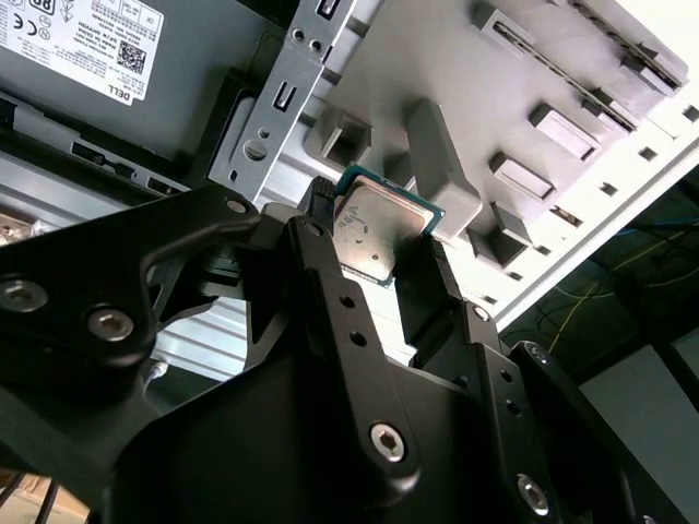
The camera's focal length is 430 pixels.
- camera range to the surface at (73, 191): 398 mm
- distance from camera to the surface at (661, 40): 302 mm
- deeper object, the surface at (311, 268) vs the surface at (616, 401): The surface at (616, 401)
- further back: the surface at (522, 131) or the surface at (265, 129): The surface at (522, 131)
